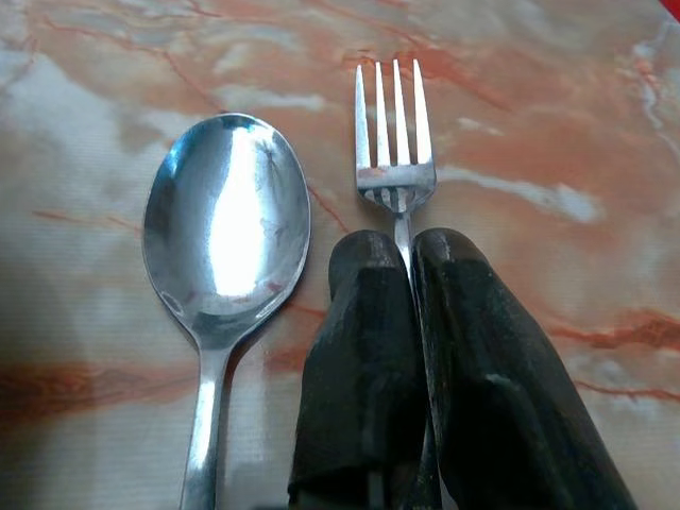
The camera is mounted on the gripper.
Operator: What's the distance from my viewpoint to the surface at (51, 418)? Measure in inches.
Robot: 3.4in
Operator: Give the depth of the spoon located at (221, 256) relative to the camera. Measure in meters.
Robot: 0.111m
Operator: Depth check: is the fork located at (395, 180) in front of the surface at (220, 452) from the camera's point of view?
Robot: no
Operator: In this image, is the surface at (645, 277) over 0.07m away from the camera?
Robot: yes
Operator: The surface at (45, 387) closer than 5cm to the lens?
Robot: no
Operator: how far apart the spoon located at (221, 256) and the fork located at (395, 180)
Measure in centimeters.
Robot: 5.9cm
